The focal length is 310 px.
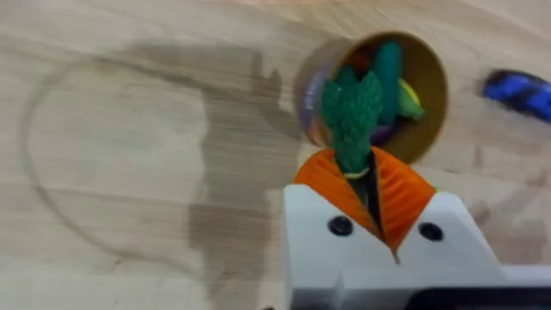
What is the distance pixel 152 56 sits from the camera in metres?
0.299

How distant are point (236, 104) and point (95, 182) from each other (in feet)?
0.519

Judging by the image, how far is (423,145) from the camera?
32.3 centimetres

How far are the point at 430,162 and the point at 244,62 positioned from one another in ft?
0.975

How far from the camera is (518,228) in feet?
1.635

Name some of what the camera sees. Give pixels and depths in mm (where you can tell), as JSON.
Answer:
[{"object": "round orange-brown bucket", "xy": [428, 120], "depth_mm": 324}, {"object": "small dark-green knobbly toy vegetable", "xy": [352, 116]}]

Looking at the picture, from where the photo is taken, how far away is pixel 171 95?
1.025 feet

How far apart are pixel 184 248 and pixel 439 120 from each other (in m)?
0.300

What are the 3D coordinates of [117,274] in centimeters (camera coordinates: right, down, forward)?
(-16.3, 12.1, 32.8)

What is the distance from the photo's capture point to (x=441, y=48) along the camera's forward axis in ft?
1.381

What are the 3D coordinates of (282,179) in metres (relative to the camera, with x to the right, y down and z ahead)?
(0.011, 0.025, 0.364)

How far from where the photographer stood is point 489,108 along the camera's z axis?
1.523ft

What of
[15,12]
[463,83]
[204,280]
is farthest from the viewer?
[463,83]

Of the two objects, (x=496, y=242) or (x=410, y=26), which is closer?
(x=410, y=26)

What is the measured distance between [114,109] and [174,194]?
10.2 cm

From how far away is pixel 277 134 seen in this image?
0.353m

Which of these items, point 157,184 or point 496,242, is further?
point 496,242

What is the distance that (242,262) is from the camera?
368 mm
